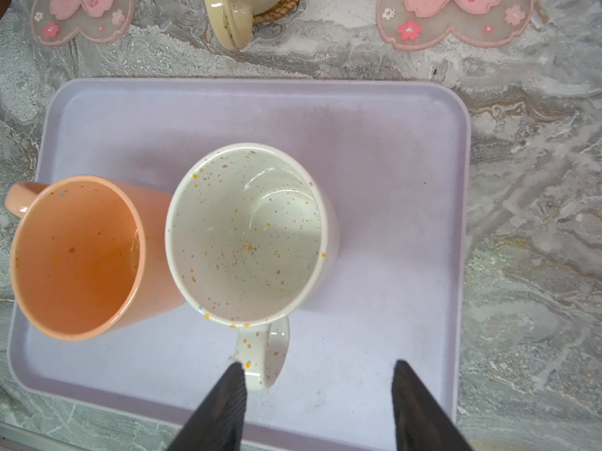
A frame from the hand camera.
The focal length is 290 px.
1. Which direction, left or right from the camera's perspective, does the speckled white cup @ (251, 224) travel if someone pushes it directly toward the peach mug @ (91, 276)?
left
2. On which side of the peach mug @ (91, 276), left or right as the camera sees it, should a brace go so it doesn't tip when the gripper pulls it sideways?
right
